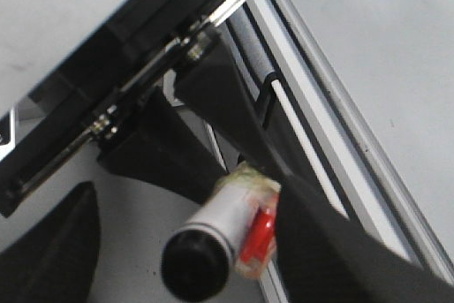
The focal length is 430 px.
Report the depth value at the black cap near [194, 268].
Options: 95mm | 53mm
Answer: 95mm
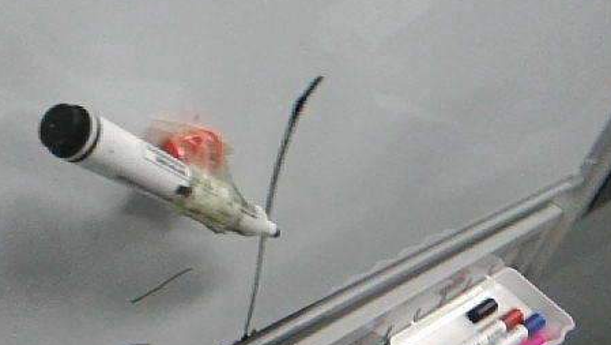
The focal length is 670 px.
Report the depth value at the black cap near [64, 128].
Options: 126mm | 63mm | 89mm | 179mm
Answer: 179mm
